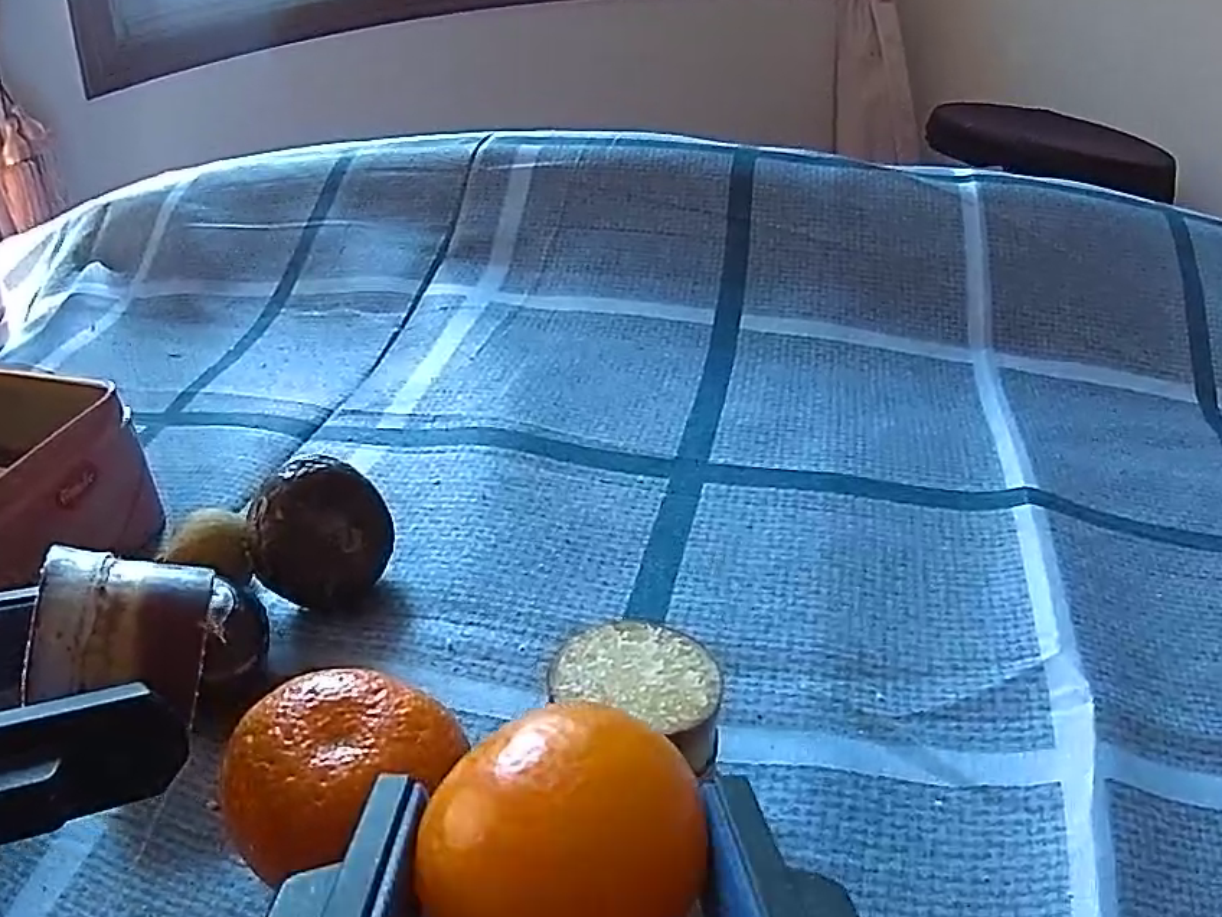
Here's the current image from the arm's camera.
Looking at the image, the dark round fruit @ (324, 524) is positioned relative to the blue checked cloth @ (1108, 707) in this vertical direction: up.
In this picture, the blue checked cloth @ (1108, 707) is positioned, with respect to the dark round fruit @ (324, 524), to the right.
